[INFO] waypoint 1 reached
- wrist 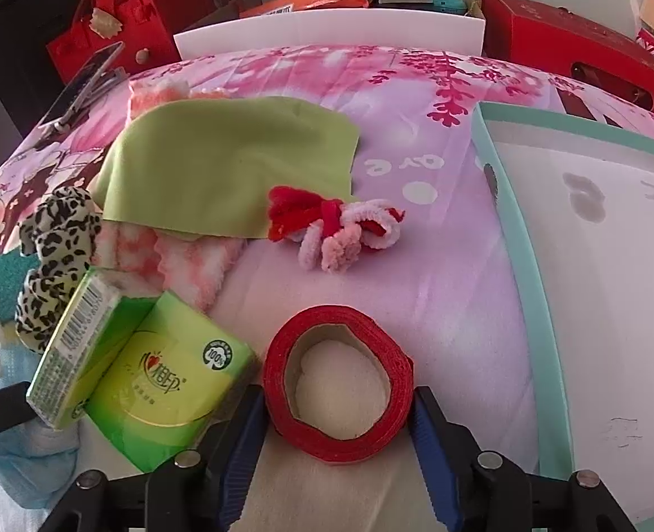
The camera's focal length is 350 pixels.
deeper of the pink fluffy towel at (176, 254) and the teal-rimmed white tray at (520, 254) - The pink fluffy towel
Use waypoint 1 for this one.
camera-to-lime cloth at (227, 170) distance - 16 cm
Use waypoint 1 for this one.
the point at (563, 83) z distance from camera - 26 cm
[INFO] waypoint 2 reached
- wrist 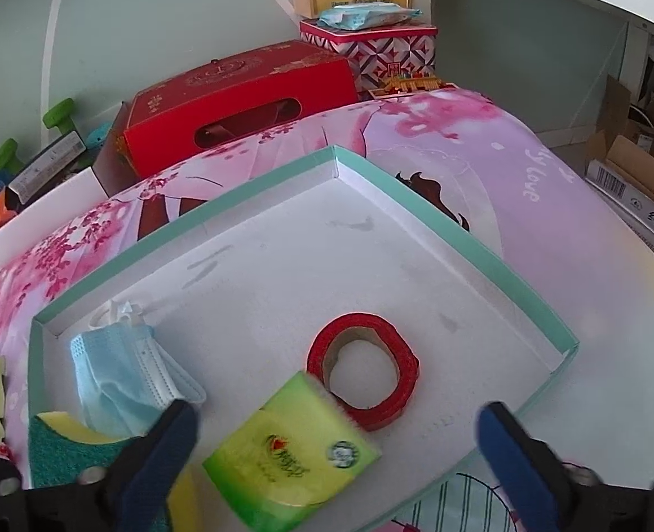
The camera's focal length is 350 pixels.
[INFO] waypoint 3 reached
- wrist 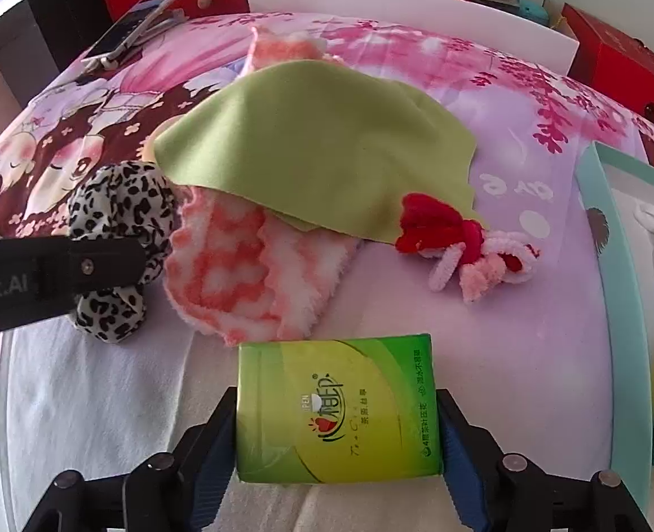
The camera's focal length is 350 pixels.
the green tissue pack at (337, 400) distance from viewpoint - 10 cm
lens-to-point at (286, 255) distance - 14 cm
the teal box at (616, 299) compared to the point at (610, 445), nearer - The point at (610, 445)
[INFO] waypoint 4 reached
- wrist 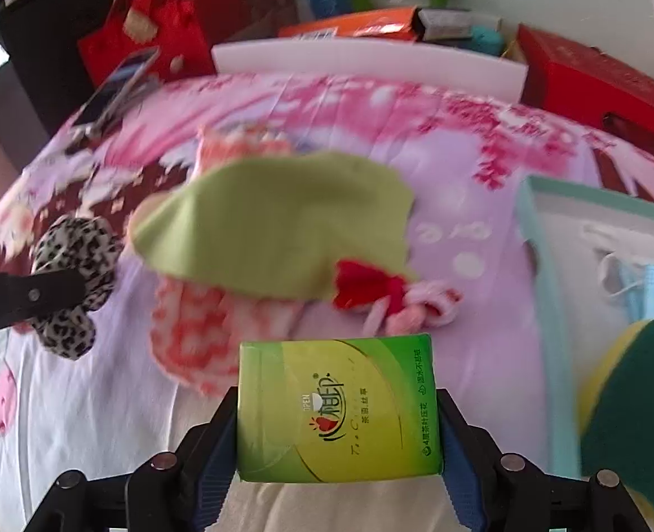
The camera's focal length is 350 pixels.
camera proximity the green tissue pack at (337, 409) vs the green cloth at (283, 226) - The green tissue pack
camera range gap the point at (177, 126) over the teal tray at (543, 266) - 16 cm
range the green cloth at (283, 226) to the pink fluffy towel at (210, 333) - 6 cm
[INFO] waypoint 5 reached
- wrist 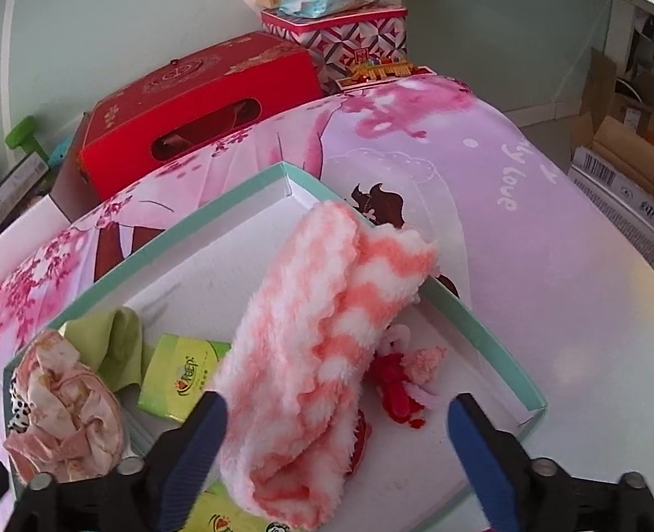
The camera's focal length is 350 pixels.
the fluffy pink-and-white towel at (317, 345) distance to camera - 12 cm
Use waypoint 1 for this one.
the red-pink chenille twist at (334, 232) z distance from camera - 15 cm
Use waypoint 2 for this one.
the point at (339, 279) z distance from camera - 22 cm
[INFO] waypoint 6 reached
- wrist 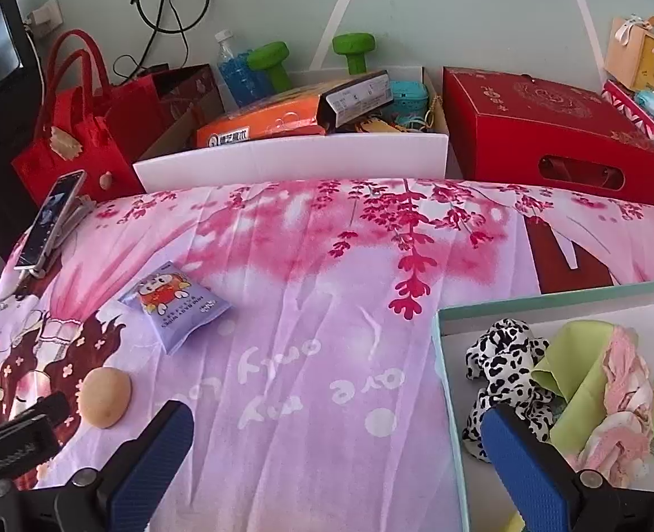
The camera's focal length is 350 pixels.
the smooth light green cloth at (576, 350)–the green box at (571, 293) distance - 5 cm
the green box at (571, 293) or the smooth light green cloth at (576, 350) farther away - The green box
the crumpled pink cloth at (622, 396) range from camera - 11 cm
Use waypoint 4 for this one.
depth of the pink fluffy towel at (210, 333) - 16 cm
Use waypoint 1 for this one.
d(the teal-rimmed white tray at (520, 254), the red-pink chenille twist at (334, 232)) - 8 cm
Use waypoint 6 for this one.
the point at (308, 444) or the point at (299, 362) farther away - The point at (299, 362)
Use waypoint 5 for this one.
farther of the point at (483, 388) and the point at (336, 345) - The point at (483, 388)
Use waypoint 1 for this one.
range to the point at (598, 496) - 5 cm
